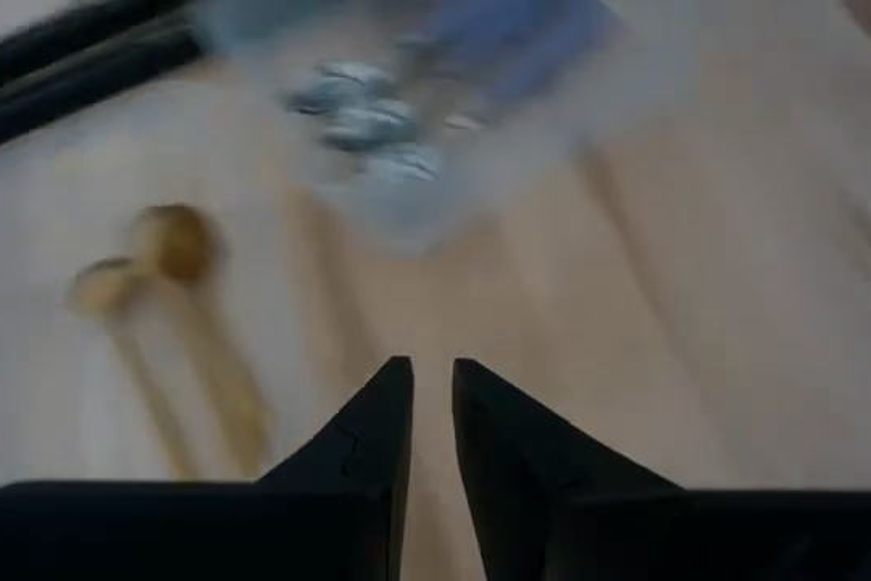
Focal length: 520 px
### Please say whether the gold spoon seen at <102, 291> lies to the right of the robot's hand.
no

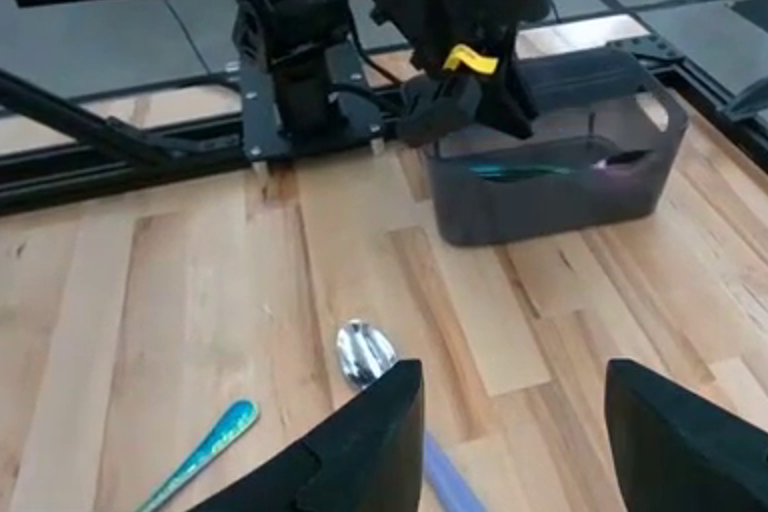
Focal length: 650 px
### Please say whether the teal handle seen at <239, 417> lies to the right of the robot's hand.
no

